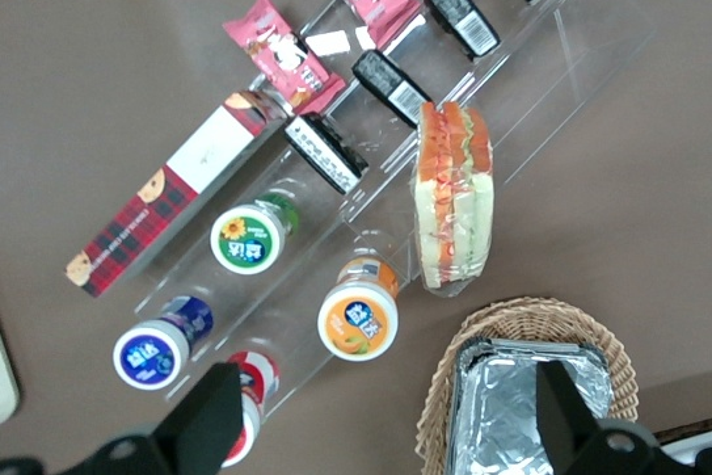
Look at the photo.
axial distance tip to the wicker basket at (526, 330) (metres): 0.378
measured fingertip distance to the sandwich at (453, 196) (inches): 6.7
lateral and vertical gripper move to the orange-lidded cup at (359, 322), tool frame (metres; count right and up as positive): [-0.036, -0.059]
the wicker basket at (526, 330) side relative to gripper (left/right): right
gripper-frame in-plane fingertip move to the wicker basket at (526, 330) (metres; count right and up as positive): [0.117, -0.145]
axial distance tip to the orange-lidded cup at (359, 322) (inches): 7.2
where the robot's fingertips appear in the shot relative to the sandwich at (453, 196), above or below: below
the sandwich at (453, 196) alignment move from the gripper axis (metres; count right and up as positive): [0.026, 0.030]
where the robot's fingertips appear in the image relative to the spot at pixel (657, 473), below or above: above
